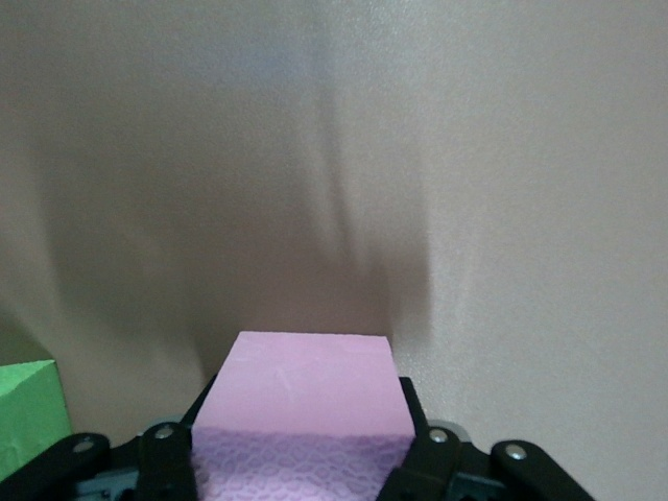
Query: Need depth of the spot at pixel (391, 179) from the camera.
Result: 15.4 centimetres
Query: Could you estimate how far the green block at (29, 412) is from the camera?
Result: 15.1 centimetres
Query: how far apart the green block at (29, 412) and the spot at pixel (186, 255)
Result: 8.2 centimetres
